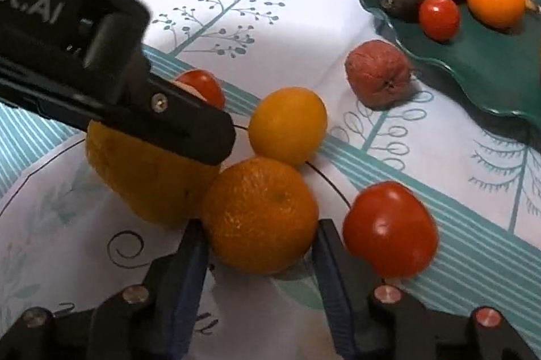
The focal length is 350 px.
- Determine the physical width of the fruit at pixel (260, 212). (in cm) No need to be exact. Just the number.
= 4
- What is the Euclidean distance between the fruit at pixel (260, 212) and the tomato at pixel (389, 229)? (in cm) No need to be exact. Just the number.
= 4
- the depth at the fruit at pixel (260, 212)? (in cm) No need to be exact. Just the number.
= 10
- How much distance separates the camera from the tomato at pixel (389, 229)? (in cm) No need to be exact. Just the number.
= 11
